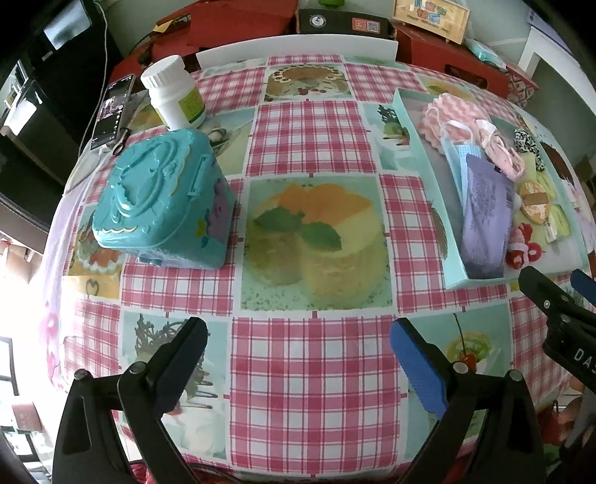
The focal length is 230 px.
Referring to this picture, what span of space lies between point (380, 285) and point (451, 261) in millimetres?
58

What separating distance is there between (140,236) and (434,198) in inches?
7.90

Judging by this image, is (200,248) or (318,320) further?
(318,320)

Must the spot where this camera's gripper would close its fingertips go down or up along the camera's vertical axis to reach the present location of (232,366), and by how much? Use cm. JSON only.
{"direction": "down", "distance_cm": 4.6}

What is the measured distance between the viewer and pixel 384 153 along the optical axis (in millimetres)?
198

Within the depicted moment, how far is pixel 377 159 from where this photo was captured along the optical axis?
0.20 meters

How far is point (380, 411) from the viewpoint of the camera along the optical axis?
0.13 meters

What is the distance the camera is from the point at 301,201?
18.6 cm

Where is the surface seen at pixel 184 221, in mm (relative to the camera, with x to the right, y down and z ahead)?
(-56, -17, 103)

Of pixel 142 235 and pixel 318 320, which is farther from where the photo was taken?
pixel 318 320

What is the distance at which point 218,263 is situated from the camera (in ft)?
0.54

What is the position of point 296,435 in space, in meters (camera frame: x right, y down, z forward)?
(0.000, 0.127, 0.125)

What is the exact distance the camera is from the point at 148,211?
0.314ft

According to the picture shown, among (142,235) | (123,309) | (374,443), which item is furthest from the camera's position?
(123,309)

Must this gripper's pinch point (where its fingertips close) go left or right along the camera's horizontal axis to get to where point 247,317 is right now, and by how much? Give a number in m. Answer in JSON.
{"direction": "left", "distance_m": 0.035}

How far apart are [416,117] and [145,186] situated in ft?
0.93

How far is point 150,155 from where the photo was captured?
0.350 ft

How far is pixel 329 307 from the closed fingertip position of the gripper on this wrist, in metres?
0.04

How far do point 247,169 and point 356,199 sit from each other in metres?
0.10

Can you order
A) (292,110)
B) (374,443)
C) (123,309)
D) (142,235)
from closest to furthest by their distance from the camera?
1. (142,235)
2. (374,443)
3. (123,309)
4. (292,110)

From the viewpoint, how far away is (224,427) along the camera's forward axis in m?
0.13

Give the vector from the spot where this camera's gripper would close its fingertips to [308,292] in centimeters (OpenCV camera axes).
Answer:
(0.8, -0.9, 3.2)

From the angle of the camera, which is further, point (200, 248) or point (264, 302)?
point (264, 302)

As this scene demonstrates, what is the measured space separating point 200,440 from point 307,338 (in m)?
0.12

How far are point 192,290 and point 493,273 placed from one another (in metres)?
0.24

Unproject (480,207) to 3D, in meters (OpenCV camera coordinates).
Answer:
(0.140, -0.037, 0.130)

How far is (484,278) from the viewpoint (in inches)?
5.33
